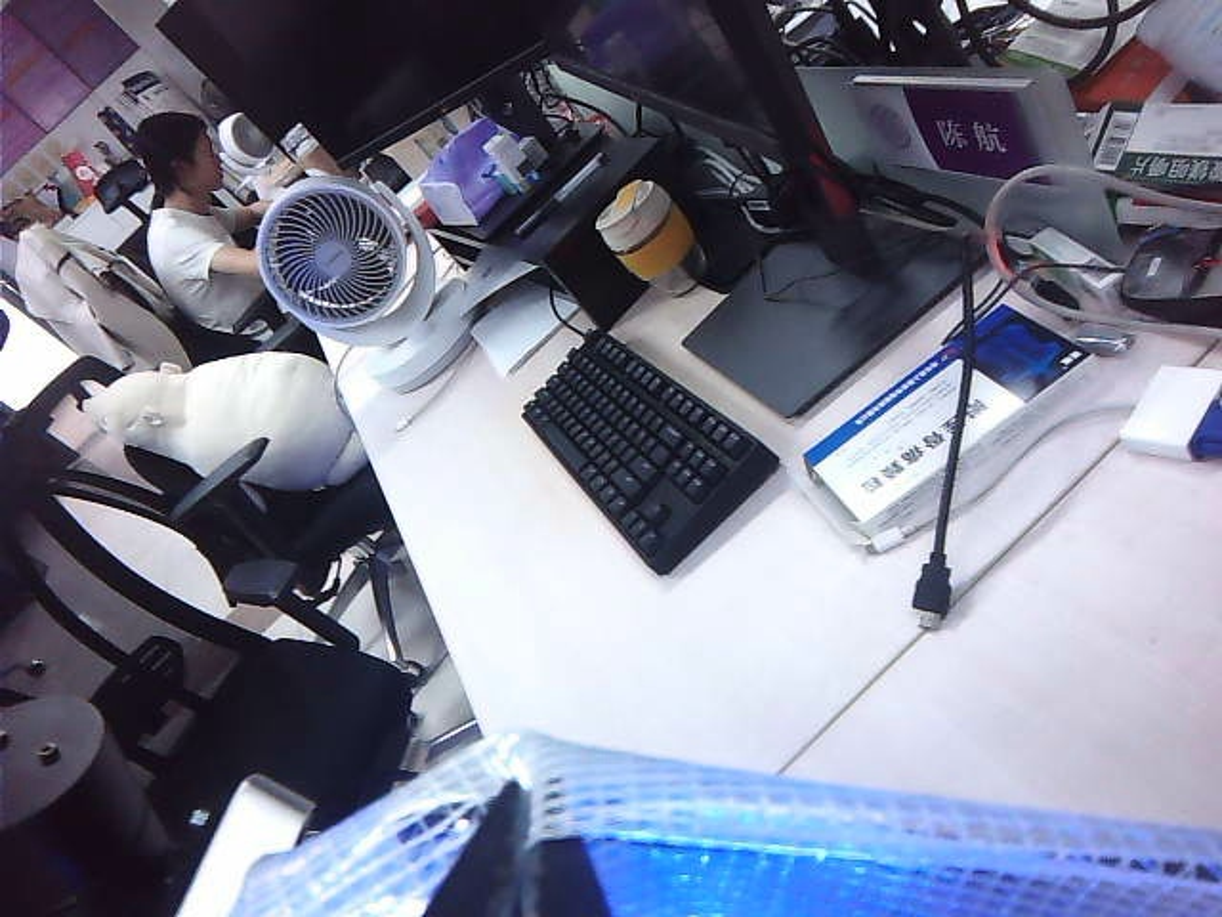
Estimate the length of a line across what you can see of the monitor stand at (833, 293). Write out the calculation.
Physical size ≈ 20.9 cm
Edges: (734, 379), (909, 228)
Size in the image = √((909 − 734)² + (379 − 228)²) = 231 px
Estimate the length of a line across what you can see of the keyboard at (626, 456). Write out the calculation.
Physical size ≈ 13.3 cm
Edges: (589, 494), (690, 393)
Size in the image = √((690 − 589)² + (494 − 393)²) = 143 px
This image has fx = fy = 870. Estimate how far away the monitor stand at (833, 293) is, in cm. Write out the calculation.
Depth = focal length × physical size / size in the image = 870 × 20.9 / 231 = 78.7 cm
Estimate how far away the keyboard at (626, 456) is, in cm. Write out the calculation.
Depth = focal length × physical size / size in the image = 870 × 13.3 / 143 = 80.9 cm
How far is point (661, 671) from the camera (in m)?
0.65
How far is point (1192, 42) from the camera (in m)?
0.57
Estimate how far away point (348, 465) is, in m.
1.96
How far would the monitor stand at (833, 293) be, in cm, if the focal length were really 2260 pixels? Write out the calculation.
Depth = focal length × physical size / size in the image = 2260 × 20.9 / 231 = 204.5 cm
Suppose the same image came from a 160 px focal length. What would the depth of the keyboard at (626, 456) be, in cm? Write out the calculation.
Depth = focal length × physical size / size in the image = 160 × 13.3 / 143 = 14.9 cm
